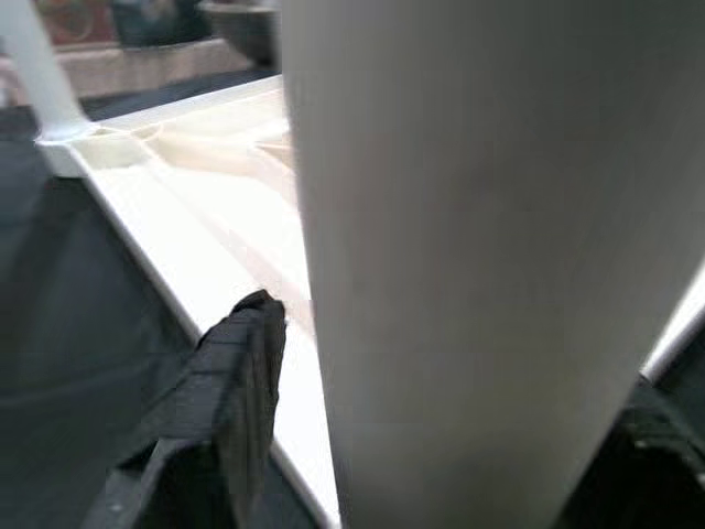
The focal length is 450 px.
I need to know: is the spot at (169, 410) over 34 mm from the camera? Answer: Yes.
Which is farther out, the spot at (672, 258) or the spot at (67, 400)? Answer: The spot at (67, 400).
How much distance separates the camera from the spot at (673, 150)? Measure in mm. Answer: 37 mm.
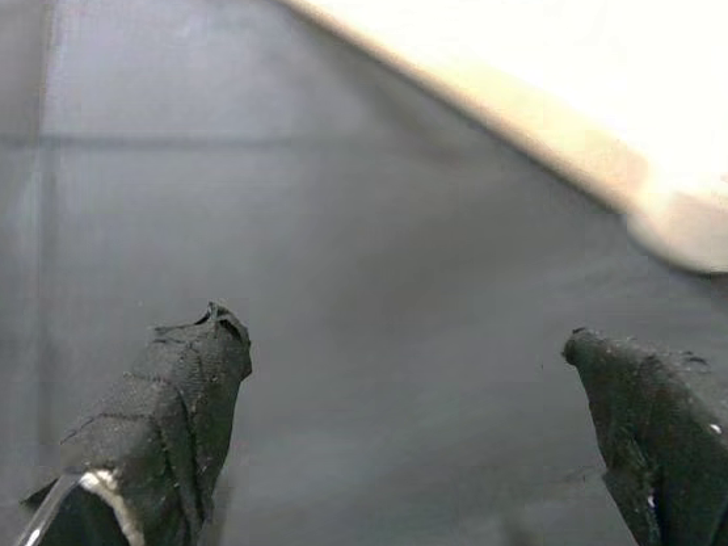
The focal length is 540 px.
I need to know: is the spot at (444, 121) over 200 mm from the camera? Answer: Yes.
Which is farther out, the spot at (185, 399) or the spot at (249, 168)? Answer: The spot at (249, 168).
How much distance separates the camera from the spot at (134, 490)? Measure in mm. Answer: 62 mm.
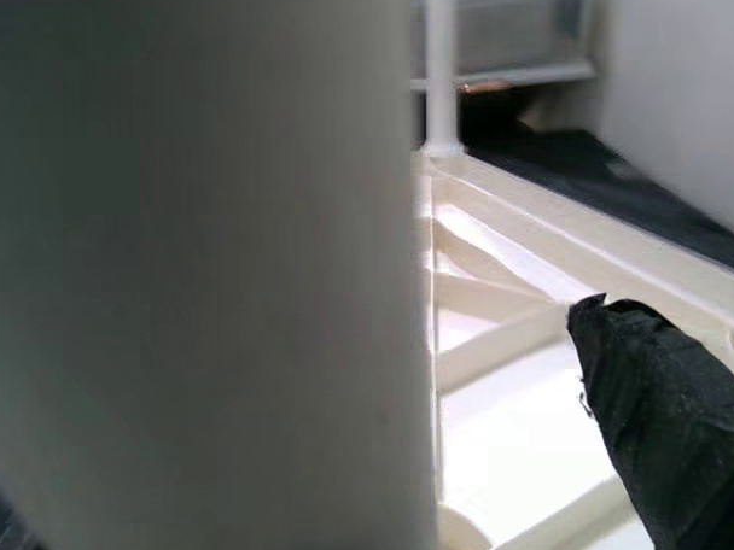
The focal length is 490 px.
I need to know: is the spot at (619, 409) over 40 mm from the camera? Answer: Yes.
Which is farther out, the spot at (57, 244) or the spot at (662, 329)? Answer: The spot at (662, 329).
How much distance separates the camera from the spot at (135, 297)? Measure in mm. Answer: 47 mm.
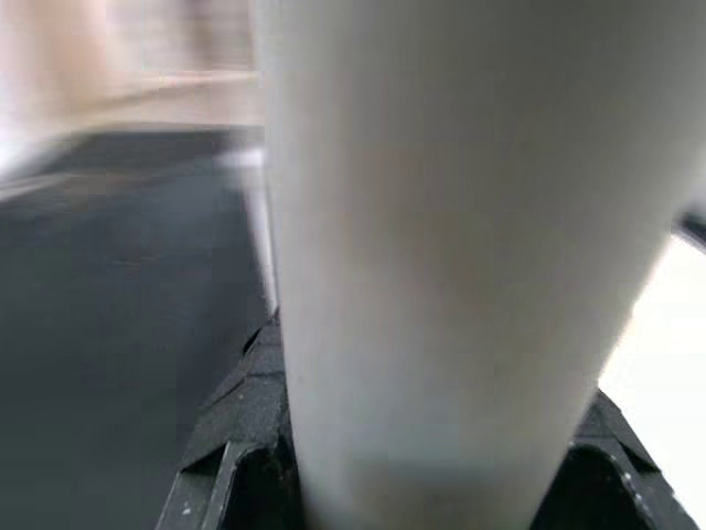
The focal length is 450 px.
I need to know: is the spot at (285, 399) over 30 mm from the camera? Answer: Yes.
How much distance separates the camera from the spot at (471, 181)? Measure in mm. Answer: 40 mm.
